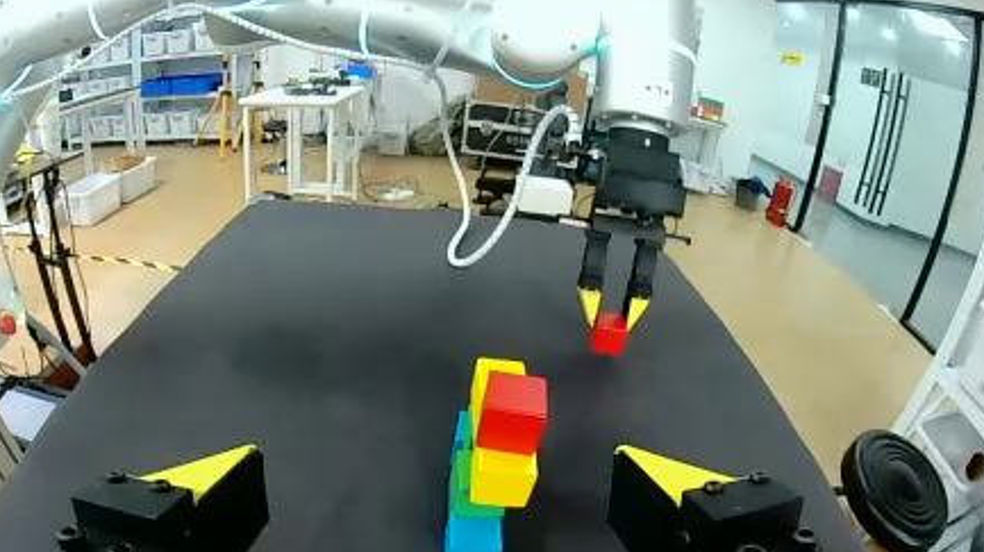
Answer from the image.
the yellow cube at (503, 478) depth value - 226 millimeters.
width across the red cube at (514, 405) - 30 millimeters.
